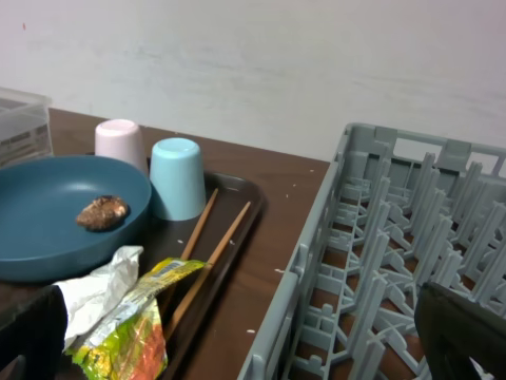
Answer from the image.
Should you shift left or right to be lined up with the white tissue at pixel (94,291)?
Easy: left.
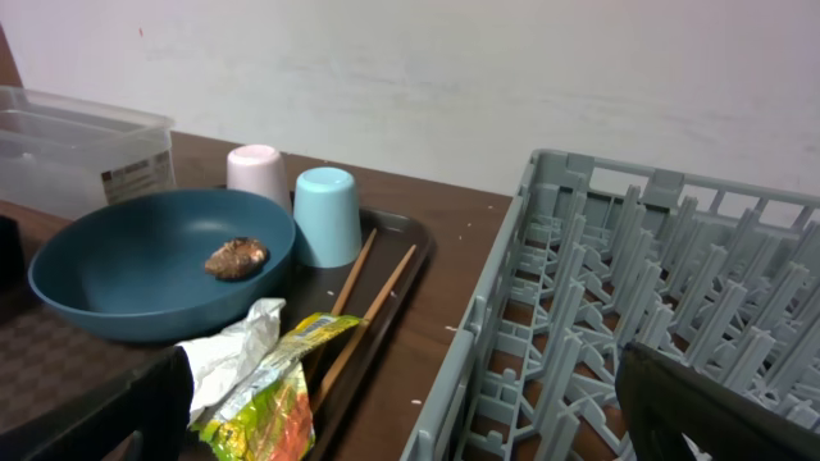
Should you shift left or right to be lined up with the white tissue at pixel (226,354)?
Easy: left.
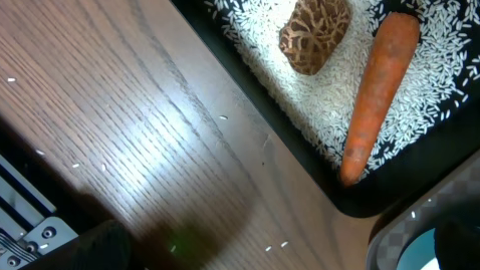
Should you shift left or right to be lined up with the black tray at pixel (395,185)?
Easy: right.
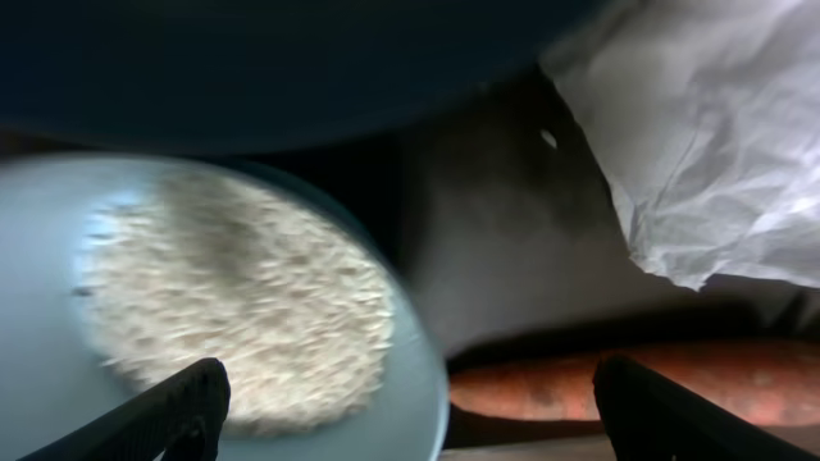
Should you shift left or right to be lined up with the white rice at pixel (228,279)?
Easy: left.
